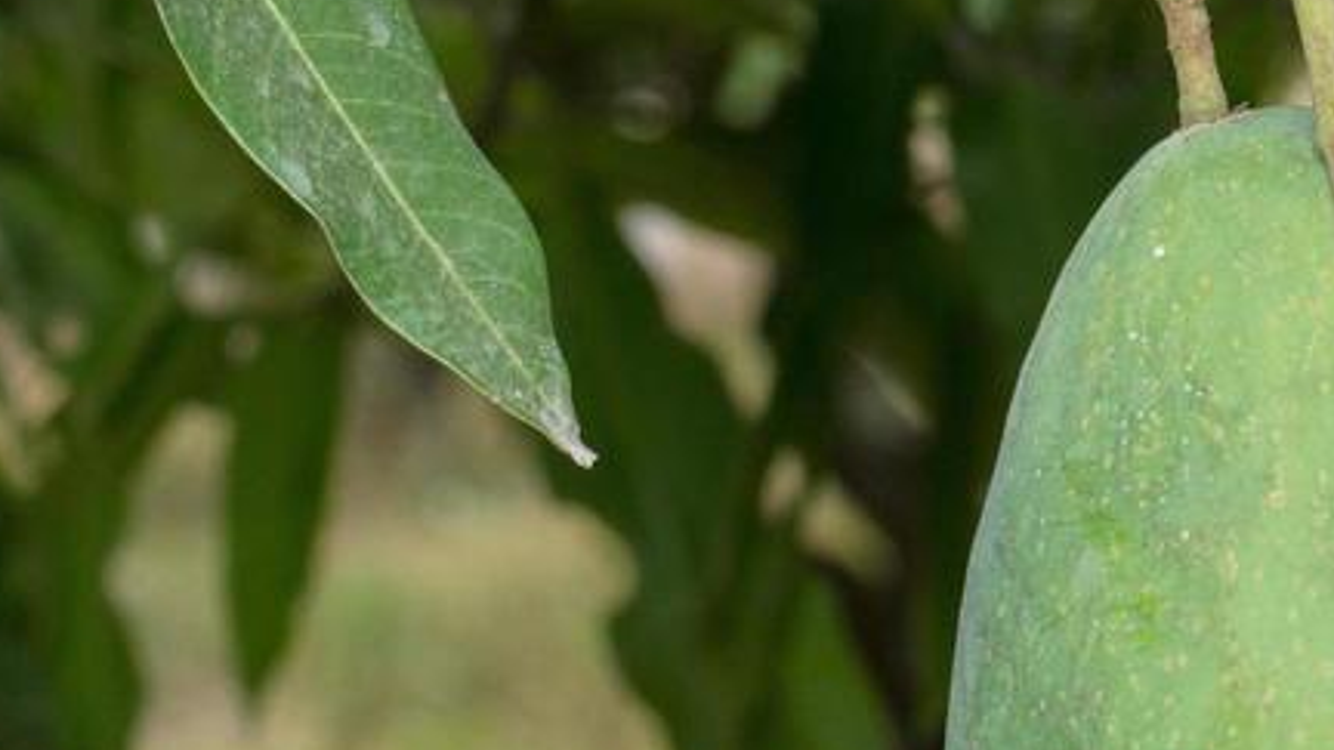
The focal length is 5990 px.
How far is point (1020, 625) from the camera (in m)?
0.651
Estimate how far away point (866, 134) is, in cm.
107.9
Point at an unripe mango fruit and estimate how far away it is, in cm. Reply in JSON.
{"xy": [1252, 733], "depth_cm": 63.9}
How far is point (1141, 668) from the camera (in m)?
0.643
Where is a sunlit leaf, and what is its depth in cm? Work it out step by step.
Pixel: (279, 483)
Edges: (248, 699), (304, 316)
Apparent size = sqrt((304 - 248)^2 + (699 - 316)^2) = 387 px
Physical size ≈ 7.8 cm
Distance from the camera = focal length * physical size / apparent size = 5990 * 7.8 / 387 = 120.7 cm
